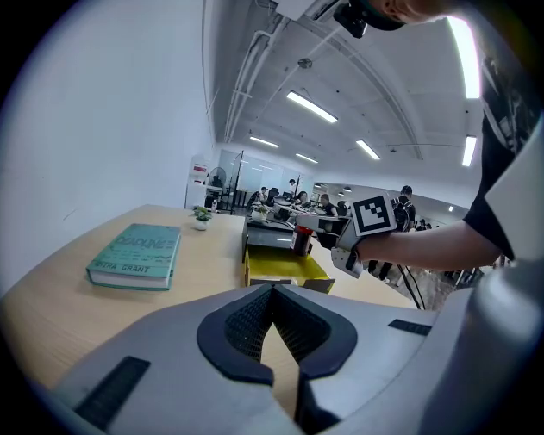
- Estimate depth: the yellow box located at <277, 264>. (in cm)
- Depth: 39 centimetres.
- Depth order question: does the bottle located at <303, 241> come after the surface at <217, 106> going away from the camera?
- nope
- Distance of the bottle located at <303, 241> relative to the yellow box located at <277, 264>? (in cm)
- Roughly 14 centimetres.
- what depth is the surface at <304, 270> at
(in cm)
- Roughly 38 centimetres.
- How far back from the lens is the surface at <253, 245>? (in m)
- It's 0.35 metres away.
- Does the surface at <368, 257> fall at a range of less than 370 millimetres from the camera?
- yep
